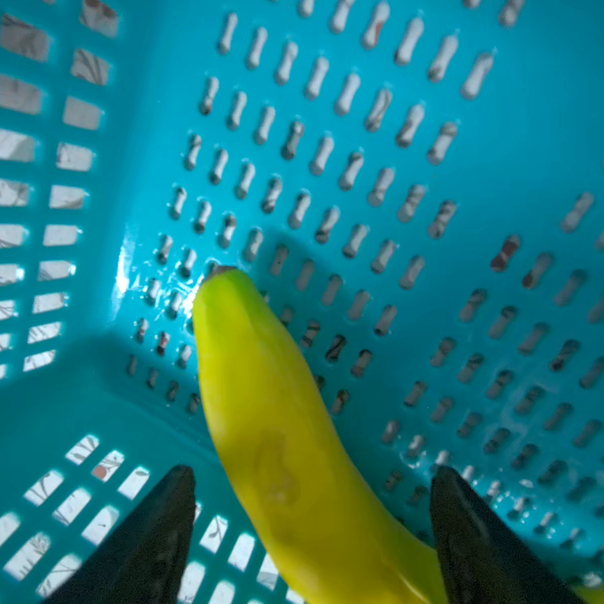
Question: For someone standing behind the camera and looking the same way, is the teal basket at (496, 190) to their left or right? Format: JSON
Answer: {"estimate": "right"}

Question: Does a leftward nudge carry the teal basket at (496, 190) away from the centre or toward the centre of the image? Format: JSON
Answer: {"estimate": "toward the centre"}

